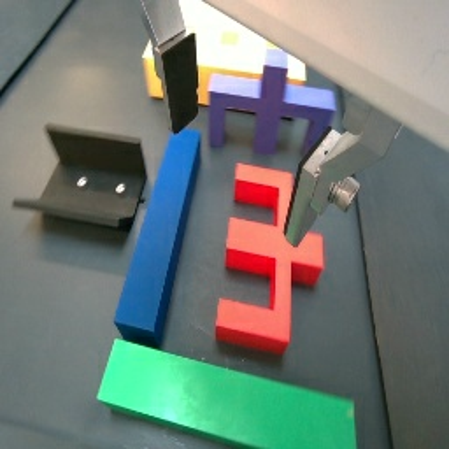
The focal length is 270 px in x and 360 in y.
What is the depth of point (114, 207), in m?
0.33
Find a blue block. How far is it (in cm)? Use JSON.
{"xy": [141, 314], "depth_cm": 24.4}
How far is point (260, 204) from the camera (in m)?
0.35
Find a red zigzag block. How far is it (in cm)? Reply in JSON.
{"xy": [251, 246], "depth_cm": 28.7}
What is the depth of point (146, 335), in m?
0.25
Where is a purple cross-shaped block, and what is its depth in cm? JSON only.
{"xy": [272, 99], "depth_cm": 33.5}
